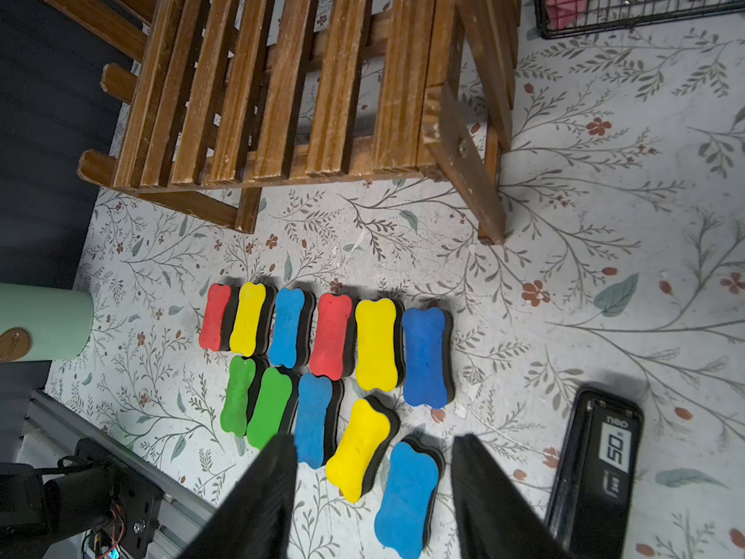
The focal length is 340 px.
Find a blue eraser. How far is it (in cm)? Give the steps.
Position in the image: (427, 325)
Opposite edges: (405, 358), (449, 357)
Apparent size = √((449 - 405)² + (358 - 357)²) = 44 px
Real size ≈ 3.5 cm
Distance = focal length · real size / apparent size = 340 · 3.5 / 44 = 27.0 cm
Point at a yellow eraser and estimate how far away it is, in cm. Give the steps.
Position in the image: (376, 315)
Opposite edges: (357, 345), (395, 345)
Apparent size = 395 - 357 = 38 px
Real size ≈ 3.4 cm
Distance = focal length · real size / apparent size = 340 · 3.4 / 38 = 30.4 cm
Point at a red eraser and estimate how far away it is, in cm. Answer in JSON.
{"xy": [218, 294], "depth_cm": 39.4}
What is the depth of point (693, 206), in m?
0.22
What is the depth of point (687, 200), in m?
0.23
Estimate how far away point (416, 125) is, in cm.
15.7
